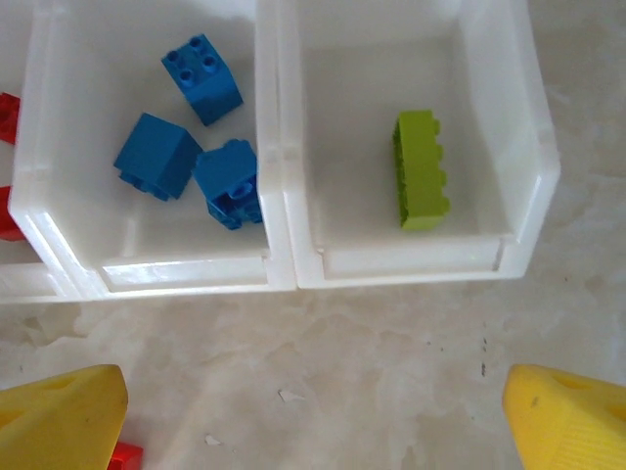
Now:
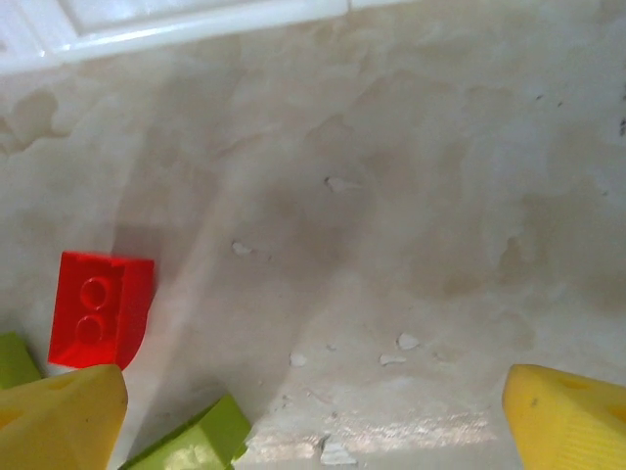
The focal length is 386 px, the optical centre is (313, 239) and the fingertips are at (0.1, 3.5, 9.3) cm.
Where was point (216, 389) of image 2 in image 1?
out of view
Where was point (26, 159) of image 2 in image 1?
[50, 351]
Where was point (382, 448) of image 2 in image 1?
out of view
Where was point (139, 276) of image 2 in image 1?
[131, 466]
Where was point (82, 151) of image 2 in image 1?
[95, 350]
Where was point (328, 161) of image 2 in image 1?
[281, 377]
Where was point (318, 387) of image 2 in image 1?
out of view
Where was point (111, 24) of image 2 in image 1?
[134, 286]
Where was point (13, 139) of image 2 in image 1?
[41, 335]
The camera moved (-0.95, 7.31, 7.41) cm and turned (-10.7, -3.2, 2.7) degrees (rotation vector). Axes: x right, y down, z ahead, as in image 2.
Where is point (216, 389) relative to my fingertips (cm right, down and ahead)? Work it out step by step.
Match in image 1: out of view, so can't triangulate
Depth ≈ 17.4 cm
Right of the camera = (x − centre x) × depth / focal length = (216 − 313) × 17.4 / 386 = -4.4 cm
Down from the camera = (y − centre y) × depth / focal length = (389 − 239) × 17.4 / 386 = 6.8 cm
From the fingertips = (right, down, depth) − fingertips = (-4.4, 6.8, 17.4) − (0.1, 3.5, 9.3) = (-4.5, 3.3, 8.1) cm
Between the fingers? no
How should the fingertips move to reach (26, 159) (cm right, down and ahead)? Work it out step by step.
Match in image 1: (50, 351)
Lens distortion: small
With the camera's turn undone = (50, 351) rotated by (10.7, 3.2, -2.7) degrees = (93, 284)
Shift in y = 284 − 159 = 125 px
Pixels from centre = 284 − 239 = 45 px
Depth = (focal length × move down − pixels from centre × move ahead) / shift = (386 × 7.31 − 45 × 7.41) / 125 = (2821.66 − 333.45) / 125 = 2488.21 / 125 = 19.9 cm
Right of the camera ≈ -15.0 cm
Down from the camera ≈ -4.2 cm
From the fingertips = (right, down, depth) − fingertips = (-15.0, -4.2, 19.9) − (0.1, 3.5, 9.3) = (-15.1, -7.7, 10.6) cm
Between the fingers? no
